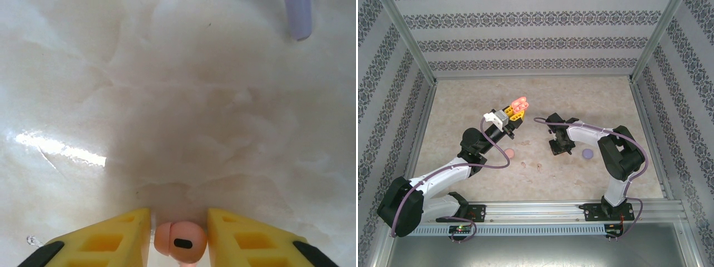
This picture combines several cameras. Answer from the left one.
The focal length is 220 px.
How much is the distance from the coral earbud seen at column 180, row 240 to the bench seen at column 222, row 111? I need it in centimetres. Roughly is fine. 5
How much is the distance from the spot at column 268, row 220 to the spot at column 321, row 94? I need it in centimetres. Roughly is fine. 5
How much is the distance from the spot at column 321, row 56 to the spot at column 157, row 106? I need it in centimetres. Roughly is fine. 6
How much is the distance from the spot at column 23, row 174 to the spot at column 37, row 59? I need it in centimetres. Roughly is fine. 5
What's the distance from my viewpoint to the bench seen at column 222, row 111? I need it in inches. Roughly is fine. 3
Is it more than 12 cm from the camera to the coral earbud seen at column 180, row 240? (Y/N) N
